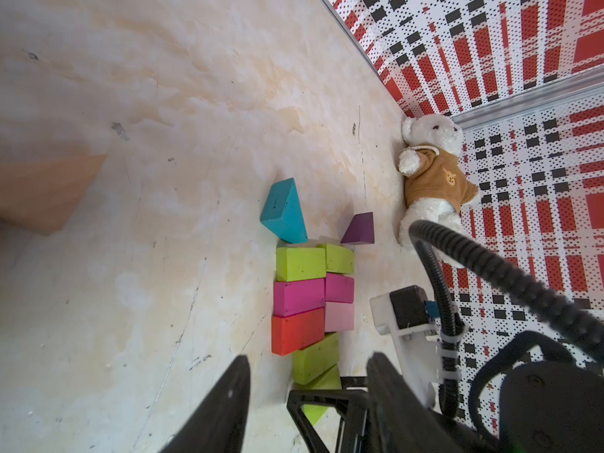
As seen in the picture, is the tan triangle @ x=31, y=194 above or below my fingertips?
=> The tan triangle @ x=31, y=194 appears above the fingertips in the picture.
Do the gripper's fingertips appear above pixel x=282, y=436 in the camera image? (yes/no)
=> Yes.
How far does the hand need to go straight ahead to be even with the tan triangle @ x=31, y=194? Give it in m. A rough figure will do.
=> 0.04 metres in the pointing direction.
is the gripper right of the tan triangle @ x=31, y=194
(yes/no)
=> Yes
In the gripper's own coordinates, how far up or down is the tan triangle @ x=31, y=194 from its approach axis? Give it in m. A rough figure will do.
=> It's 0.05 metres up.
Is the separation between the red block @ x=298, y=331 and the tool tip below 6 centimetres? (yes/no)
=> No
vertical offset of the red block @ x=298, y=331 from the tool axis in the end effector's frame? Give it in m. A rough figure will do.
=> It's 0.10 metres down in the gripper's frame.
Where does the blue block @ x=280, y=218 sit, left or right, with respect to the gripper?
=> Left!
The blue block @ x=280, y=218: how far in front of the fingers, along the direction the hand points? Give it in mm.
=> Approximately 133 millimetres.
